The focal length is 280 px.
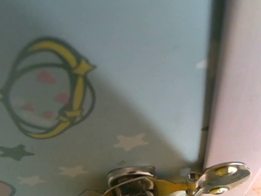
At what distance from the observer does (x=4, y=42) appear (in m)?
0.045

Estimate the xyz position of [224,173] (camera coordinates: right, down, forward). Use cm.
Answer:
(2.6, 2.1, 7.5)

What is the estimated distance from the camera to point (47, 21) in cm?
4.3

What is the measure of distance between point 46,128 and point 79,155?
0.51 inches

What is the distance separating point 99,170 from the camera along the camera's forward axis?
7.6cm

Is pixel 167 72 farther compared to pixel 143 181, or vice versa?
pixel 143 181

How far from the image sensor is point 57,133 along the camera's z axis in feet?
0.207

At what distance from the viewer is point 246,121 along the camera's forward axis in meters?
0.061

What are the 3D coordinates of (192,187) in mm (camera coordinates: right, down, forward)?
(18, 26, 79)

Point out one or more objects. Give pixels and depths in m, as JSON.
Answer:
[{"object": "tin", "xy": [54, 33], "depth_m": 0.045}, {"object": "padlock", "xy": [133, 179], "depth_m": 0.075}]

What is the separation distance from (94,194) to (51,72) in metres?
0.052

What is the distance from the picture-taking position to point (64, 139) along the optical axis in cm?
6.5

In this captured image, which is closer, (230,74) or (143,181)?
(230,74)

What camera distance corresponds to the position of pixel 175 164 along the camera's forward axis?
2.88 inches

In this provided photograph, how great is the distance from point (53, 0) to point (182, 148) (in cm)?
4.5

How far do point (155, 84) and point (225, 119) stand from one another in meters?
0.019

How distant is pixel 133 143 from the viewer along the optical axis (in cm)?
6.7
